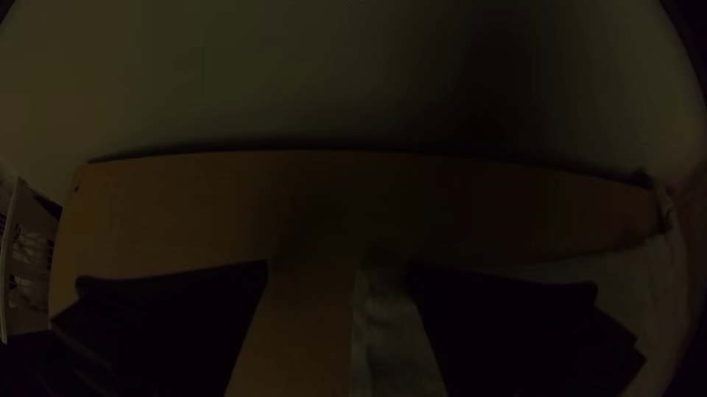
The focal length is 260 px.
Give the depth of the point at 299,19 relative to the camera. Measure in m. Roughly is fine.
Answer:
0.09 meters
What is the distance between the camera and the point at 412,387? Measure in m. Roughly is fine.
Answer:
0.09 meters
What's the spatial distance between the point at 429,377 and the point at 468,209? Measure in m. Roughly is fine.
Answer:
0.09 meters
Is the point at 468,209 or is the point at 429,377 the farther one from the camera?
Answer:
the point at 468,209
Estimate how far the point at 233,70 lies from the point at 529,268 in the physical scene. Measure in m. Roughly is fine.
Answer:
0.20 meters
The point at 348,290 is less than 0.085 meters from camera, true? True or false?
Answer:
false
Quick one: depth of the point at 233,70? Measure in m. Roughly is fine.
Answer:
0.12 meters
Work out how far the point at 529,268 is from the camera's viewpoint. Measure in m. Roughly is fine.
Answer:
0.12 meters
